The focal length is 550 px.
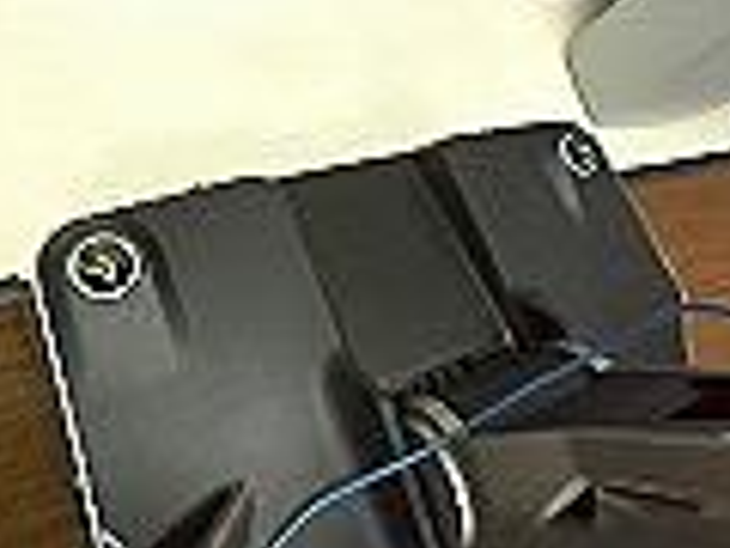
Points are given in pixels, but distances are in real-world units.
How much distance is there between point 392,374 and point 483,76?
658 millimetres

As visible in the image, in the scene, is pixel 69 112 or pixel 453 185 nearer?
pixel 453 185

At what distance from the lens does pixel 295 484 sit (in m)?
0.433

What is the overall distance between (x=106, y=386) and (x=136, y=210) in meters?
0.148

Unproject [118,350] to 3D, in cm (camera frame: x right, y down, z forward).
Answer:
(-19.5, 6.0, 42.7)

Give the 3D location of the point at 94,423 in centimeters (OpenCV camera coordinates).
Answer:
(-20.5, 11.3, 40.8)

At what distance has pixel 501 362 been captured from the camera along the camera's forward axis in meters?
0.500

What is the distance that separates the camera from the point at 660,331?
622 mm

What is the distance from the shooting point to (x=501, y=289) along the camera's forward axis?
57.4 cm

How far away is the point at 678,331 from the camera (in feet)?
2.086

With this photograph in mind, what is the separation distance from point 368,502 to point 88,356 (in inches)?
9.71

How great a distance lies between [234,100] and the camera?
79.7 centimetres

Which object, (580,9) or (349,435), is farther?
(580,9)

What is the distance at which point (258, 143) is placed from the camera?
782 millimetres

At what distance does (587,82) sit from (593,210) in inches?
19.89

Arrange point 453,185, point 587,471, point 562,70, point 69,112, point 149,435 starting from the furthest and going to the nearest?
point 562,70
point 69,112
point 453,185
point 149,435
point 587,471

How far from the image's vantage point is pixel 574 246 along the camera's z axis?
625mm

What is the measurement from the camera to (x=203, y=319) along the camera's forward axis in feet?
1.497

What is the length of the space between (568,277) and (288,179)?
0.316 metres

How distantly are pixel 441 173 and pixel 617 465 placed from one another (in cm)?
37.9

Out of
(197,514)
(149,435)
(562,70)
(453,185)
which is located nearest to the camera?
(197,514)

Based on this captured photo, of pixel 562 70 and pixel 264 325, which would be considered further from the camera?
pixel 562 70

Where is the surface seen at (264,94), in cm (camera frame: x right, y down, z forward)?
(-14.7, -26.3, 79.8)
